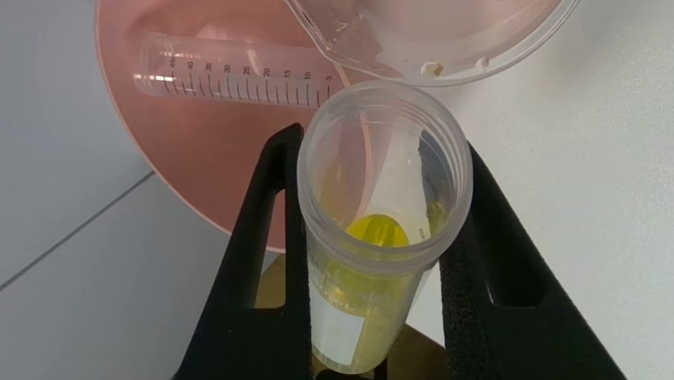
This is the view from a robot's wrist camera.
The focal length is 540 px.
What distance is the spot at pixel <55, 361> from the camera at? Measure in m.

0.453 metres

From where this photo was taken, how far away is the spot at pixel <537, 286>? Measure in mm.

82 millimetres

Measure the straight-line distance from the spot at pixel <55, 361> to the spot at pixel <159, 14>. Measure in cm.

34.0 centimetres

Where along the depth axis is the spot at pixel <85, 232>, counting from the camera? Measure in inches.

16.1 inches

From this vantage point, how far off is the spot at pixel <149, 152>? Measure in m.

0.281 metres

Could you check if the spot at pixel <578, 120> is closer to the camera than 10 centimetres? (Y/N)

N

